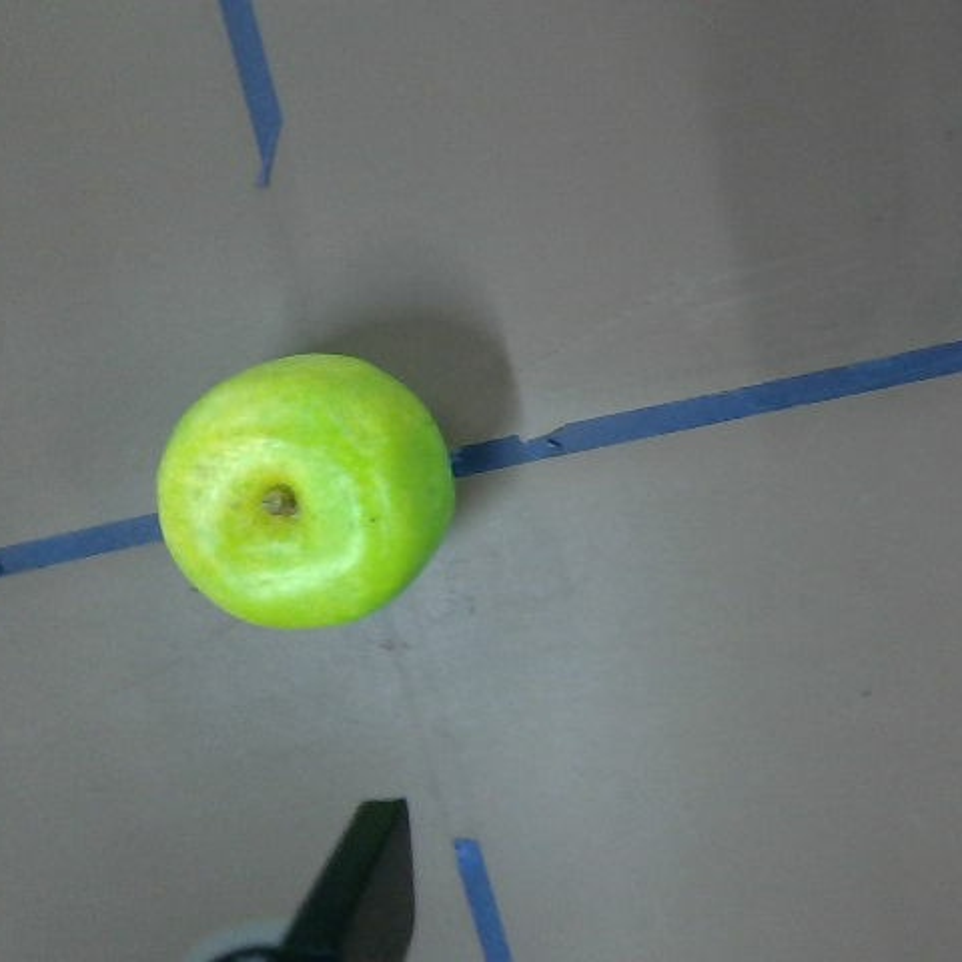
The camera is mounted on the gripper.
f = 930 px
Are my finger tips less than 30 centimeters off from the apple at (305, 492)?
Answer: Yep
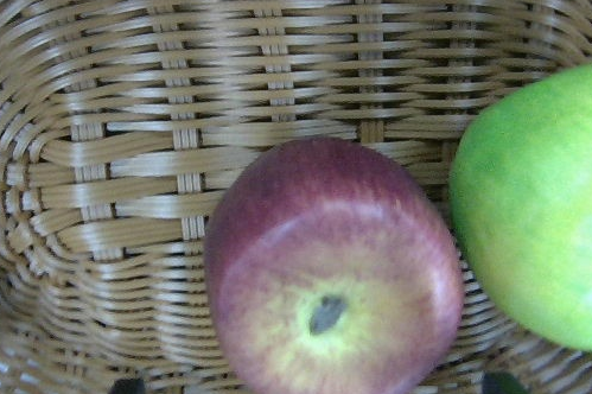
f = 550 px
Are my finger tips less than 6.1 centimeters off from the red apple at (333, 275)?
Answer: Yep
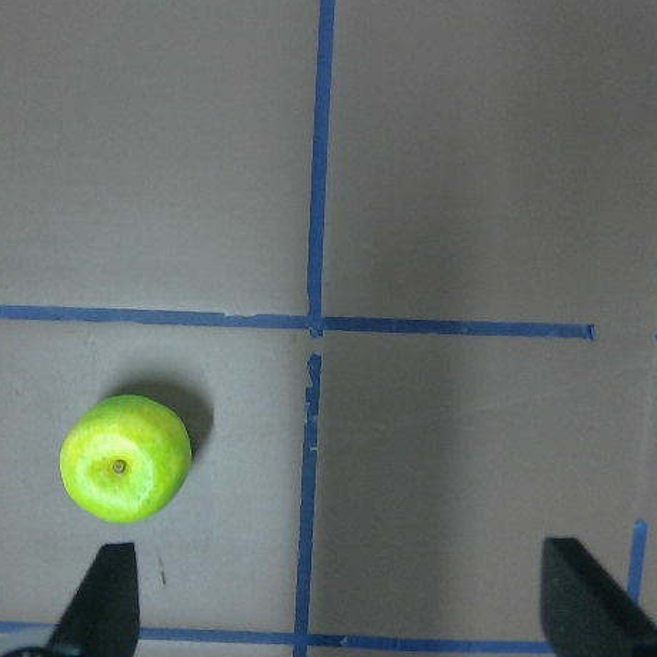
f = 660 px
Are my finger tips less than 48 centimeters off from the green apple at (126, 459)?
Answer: Yep
